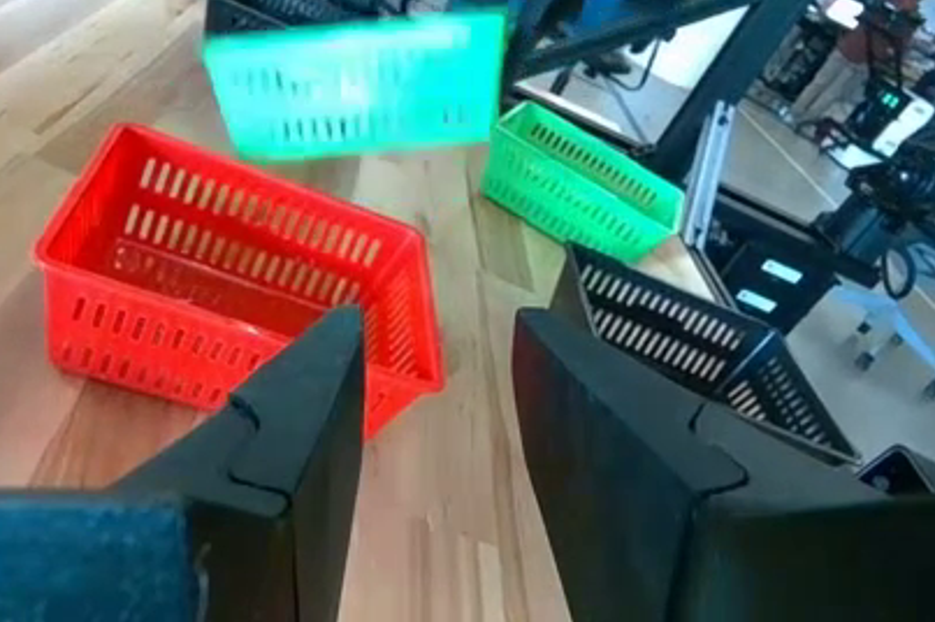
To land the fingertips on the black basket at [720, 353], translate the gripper 8.1 inches to the right, 7.6 inches down and 12.8 inches forward.
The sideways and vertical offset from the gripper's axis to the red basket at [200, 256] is 4.0 inches to the left and 3.6 inches down.
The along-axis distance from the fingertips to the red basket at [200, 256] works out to 9.7 inches.
